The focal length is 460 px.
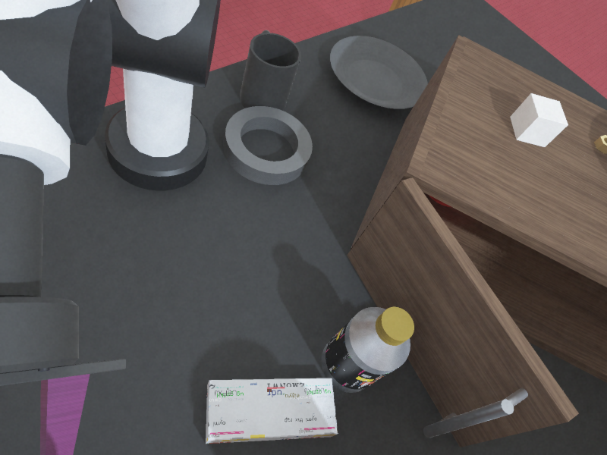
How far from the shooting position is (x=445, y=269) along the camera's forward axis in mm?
415

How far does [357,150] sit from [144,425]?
440 millimetres

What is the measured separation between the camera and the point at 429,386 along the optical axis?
48.4 cm

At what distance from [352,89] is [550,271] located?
38.4cm

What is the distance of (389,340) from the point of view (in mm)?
383

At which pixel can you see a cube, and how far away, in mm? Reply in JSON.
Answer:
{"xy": [538, 120], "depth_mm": 488}

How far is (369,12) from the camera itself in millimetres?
2414

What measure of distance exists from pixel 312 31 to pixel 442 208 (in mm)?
1816

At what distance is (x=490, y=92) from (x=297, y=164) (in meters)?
0.248

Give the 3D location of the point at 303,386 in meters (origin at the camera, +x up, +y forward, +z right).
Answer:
(-0.152, 0.440, 0.000)

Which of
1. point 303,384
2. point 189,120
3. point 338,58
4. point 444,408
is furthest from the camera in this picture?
point 338,58

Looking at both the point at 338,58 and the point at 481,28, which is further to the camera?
the point at 481,28

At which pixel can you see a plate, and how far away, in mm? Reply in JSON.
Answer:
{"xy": [378, 71], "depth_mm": 764}

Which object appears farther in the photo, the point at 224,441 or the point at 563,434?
the point at 563,434

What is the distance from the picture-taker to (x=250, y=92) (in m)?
0.615

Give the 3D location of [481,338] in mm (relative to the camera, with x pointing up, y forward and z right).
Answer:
(-97, 400, 155)

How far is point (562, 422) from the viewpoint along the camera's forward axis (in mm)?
350

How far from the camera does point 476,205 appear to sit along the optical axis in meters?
0.441

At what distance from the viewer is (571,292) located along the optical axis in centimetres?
60.8

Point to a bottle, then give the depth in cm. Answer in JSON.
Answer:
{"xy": [368, 348], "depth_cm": 39.7}
